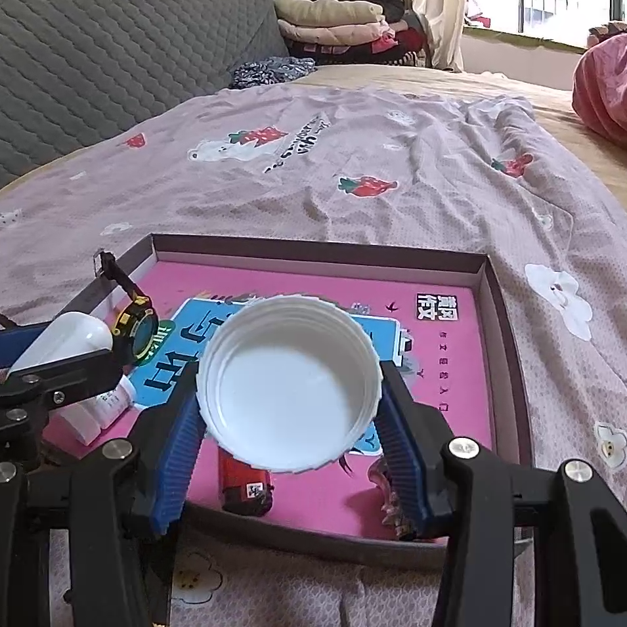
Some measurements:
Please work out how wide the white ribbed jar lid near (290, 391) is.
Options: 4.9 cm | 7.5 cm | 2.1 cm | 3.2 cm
4.9 cm
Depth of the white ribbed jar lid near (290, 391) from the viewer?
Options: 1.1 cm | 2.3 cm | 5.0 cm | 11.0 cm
11.0 cm
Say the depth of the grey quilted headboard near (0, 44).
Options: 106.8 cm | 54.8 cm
54.8 cm
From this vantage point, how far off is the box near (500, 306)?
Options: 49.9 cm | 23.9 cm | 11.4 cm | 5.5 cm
23.9 cm
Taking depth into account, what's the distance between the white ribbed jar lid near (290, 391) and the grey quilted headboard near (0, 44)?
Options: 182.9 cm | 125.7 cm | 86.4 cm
86.4 cm
